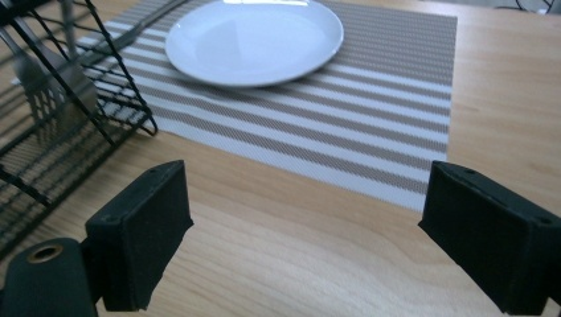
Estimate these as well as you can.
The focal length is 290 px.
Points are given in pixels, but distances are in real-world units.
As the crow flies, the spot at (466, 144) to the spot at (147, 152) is 10.5 in.
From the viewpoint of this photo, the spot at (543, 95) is 10.4 in away.
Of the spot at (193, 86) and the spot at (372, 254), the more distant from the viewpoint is the spot at (193, 86).
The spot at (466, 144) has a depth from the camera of 9.2 in.
